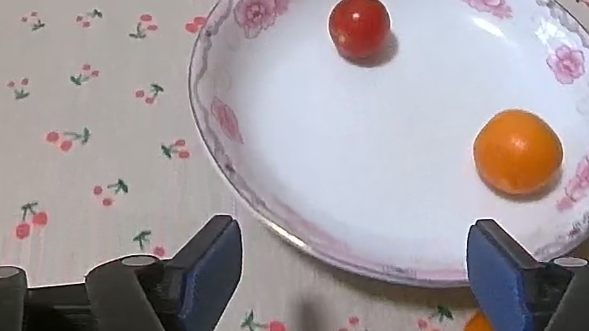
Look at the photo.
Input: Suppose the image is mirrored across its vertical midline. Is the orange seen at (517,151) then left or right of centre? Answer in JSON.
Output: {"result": "left"}
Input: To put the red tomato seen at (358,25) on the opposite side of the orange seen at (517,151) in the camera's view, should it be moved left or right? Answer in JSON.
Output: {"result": "right"}
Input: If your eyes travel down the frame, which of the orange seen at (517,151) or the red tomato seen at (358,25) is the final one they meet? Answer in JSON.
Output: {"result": "the orange"}
